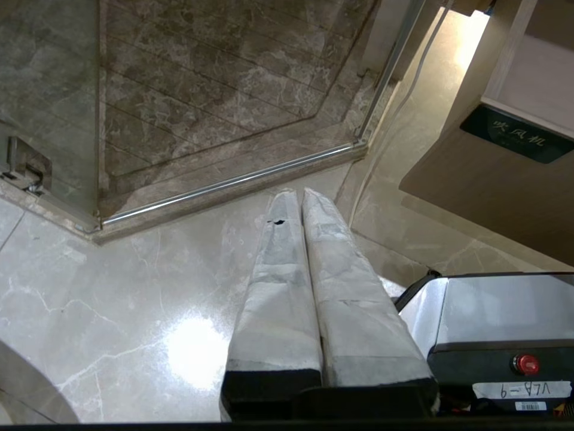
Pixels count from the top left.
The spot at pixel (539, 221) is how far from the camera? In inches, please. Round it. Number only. 21
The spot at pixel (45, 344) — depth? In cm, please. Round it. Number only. 71
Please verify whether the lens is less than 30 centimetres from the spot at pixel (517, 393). No.
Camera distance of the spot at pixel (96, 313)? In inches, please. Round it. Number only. 29
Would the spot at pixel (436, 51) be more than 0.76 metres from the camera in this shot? Yes.
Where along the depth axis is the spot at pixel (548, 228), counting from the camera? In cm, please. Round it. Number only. 54
